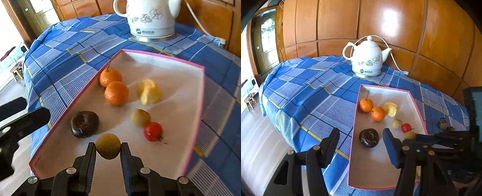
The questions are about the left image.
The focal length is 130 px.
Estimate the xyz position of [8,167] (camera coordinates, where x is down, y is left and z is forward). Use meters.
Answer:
(0.043, 0.071, 0.050)

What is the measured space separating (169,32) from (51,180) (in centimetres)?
41.7

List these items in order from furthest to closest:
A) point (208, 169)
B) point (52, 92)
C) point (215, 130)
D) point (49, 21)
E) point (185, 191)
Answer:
point (49, 21), point (52, 92), point (215, 130), point (208, 169), point (185, 191)

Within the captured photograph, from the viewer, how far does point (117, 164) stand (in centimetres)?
15.5

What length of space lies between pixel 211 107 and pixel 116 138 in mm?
187

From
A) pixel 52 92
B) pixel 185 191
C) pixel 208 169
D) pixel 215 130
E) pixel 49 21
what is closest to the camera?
pixel 185 191

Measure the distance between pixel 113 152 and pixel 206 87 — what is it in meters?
0.224

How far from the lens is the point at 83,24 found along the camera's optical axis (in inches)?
25.71

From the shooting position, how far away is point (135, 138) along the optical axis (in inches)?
6.92

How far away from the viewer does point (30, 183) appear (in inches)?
1.97

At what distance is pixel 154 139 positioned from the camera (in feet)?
0.506

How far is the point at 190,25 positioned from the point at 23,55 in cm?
223.3

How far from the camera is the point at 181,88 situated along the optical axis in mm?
218

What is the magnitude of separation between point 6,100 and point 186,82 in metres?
2.154

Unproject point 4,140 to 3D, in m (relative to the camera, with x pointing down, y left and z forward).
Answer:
(0.028, 0.084, 0.061)

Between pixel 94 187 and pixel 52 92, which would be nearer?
pixel 94 187

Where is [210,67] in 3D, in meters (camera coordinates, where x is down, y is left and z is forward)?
(-0.080, -0.219, 0.248)

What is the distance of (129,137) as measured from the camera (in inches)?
7.01

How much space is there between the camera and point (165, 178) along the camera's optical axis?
2.77 inches

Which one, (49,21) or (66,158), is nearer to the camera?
(66,158)

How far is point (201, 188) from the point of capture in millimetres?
113

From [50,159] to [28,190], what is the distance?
0.486ft

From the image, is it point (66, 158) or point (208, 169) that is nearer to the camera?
point (208, 169)
